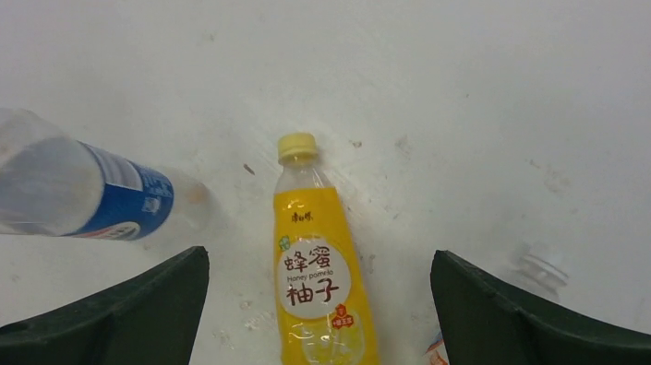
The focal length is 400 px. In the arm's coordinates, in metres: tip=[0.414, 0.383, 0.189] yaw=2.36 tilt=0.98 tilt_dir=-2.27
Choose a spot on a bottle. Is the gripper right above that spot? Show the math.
Bottle: pixel (325, 319)
Where the gripper would land: (341, 251)
Gap right in the picture ≈ -0.010 m
Gap up in the picture ≈ -0.045 m
Picture right, in the arm's axes = (cos(yaw), sin(yaw)) = (cos(2.36), sin(2.36)) = (-0.710, 0.704)
Picture up, in the arm's axes = (-sin(yaw), cos(yaw)) = (-0.704, -0.710)
Move = gap right · picture right + gap up · picture up = -0.010 · (-0.710, 0.704) + (-0.045) · (-0.704, -0.710) = (0.039, 0.025) m
New position = tip + move = (0.414, 0.383) + (0.039, 0.025) = (0.453, 0.408) m
Distance to move = √(0.039² + 0.025²) = 0.046 m
Lined up (within 0.02 m)? 0.046 ≥ 0.02, so no
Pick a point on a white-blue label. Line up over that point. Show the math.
White-blue label: pixel (138, 196)
Where the gripper would land: (341, 251)
Gap right in the picture ≈ -0.116 m
Gap up in the picture ≈ 0.032 m
Picture right, in the arm's axes = (cos(yaw), sin(yaw)) = (cos(2.36), sin(2.36)) = (-0.710, 0.704)
Picture up, in the arm's axes = (-sin(yaw), cos(yaw)) = (-0.704, -0.710)
Move = gap right · picture right + gap up · picture up = -0.116 · (-0.710, 0.704) + 0.032 · (-0.704, -0.710) = (0.060, -0.104) m
New position = tip + move = (0.414, 0.383) + (0.060, -0.104) = (0.474, 0.279) m
Distance to move = √(0.060² + (-0.104)²) = 0.120 m
Lined up to begin with (within 0.02 m)? 0.120 ≥ 0.02, so no
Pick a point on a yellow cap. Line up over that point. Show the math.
Yellow cap: pixel (298, 142)
Where the gripper would land: (341, 251)
Gap right in the picture ≈ -0.034 m
Gap up in the picture ≈ 0.081 m
Picture right, in the arm's axes = (cos(yaw), sin(yaw)) = (cos(2.36), sin(2.36)) = (-0.710, 0.704)
Picture up, in the arm's axes = (-sin(yaw), cos(yaw)) = (-0.704, -0.710)
Move = gap right · picture right + gap up · picture up = -0.034 · (-0.710, 0.704) + 0.081 · (-0.704, -0.710) = (-0.033, -0.081) m
New position = tip + move = (0.414, 0.383) + (-0.033, -0.081) = (0.381, 0.302) m
Distance to move = √((-0.033)² + (-0.081)²) = 0.087 m
Lined up to begin with (within 0.02 m)? 0.087 ≥ 0.02, so no
